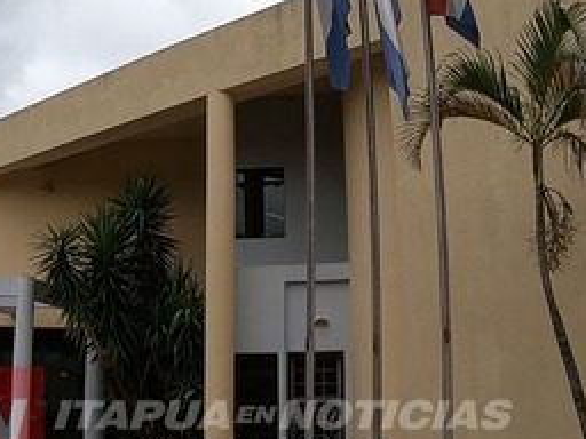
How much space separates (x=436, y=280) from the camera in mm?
12652

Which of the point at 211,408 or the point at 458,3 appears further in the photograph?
the point at 211,408

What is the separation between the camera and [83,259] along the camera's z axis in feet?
53.2

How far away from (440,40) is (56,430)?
38.4 ft

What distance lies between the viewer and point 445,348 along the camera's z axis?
23.5 feet

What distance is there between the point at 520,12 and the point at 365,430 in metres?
5.90

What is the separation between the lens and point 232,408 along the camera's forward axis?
48.5ft

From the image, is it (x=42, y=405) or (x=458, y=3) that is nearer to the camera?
(x=458, y=3)

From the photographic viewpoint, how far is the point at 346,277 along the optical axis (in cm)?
1523

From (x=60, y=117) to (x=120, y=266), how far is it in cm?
380

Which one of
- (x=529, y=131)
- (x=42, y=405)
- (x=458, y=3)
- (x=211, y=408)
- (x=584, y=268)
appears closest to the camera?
(x=458, y=3)

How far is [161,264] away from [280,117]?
10.9 feet

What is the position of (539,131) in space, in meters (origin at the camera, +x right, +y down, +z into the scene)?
(2.11, -0.76, 9.24)

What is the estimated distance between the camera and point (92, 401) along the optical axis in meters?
18.1

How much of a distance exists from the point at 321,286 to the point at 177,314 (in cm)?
221

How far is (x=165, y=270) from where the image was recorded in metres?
16.6

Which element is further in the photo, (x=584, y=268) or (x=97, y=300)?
(x=97, y=300)

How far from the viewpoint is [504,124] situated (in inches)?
367

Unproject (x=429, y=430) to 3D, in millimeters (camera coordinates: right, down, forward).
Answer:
(1571, 2455, 12489)

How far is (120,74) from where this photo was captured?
56.3ft

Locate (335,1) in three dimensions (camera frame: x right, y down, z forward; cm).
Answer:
(34, -177, 851)

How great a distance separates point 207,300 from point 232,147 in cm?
226

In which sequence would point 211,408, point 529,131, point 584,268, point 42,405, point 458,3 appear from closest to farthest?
1. point 458,3
2. point 529,131
3. point 584,268
4. point 211,408
5. point 42,405
